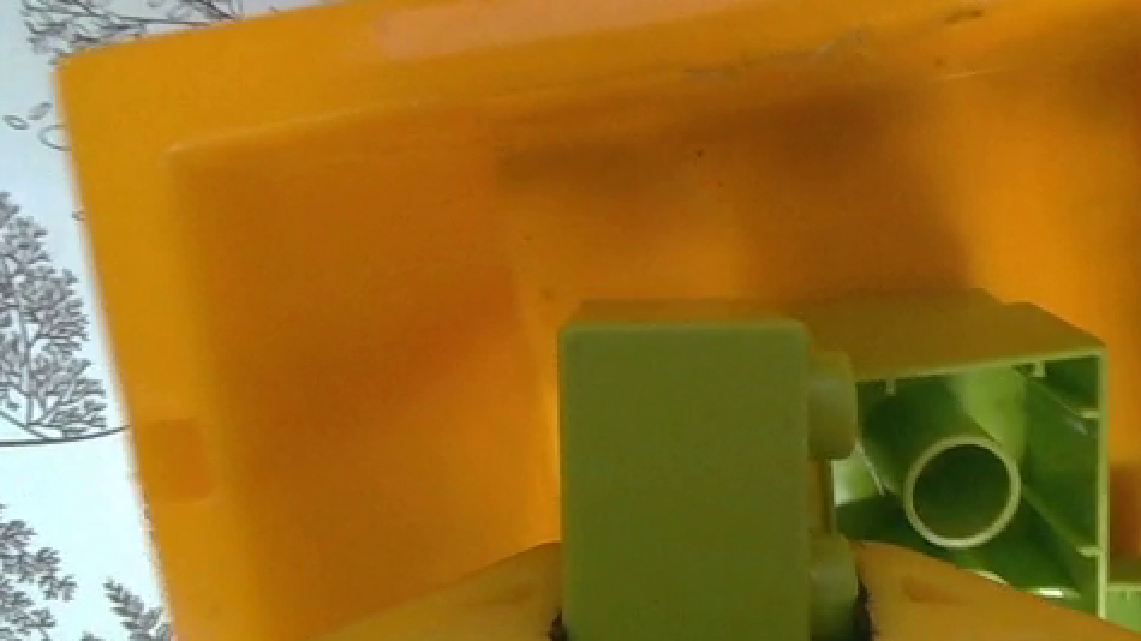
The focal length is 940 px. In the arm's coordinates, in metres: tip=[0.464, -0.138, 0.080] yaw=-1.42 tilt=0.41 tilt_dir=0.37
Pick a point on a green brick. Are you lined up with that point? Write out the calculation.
Green brick: pixel (683, 486)
Going straight down, the gripper lands at: (713, 588)
Gap right in the picture ≈ 0.000 m
Gap up in the picture ≈ 0.018 m
Picture right, in the arm's axes = (cos(yaw), sin(yaw)) = (cos(-1.42), sin(-1.42)) = (0.150, -0.989)
Picture up, in the arm's axes = (-sin(yaw), cos(yaw)) = (0.989, 0.150)
Move = gap right · picture right + gap up · picture up = 0.000 · (0.150, -0.989) + 0.018 · (0.989, 0.150) = (0.018, 0.003) m
New position = tip + move = (0.464, -0.138) + (0.018, 0.003) = (0.482, -0.135) m
Distance to move = √(0.018² + 0.003²) = 0.018 m
Lined up (within 0.02 m)? 0.018 < 0.02, so yes
